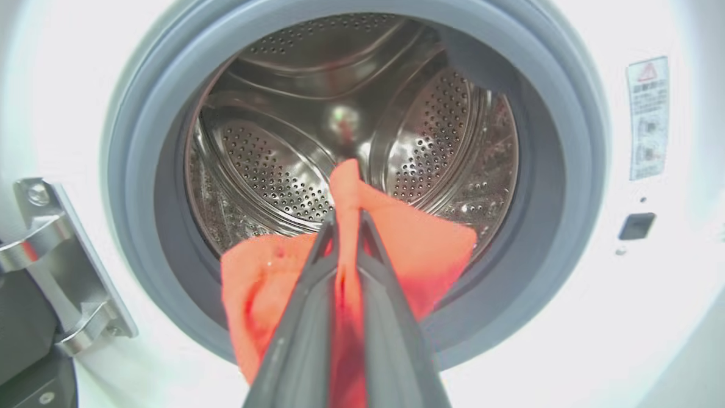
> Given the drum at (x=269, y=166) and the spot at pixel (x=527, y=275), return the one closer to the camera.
the spot at pixel (x=527, y=275)
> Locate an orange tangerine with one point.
no orange tangerine in view
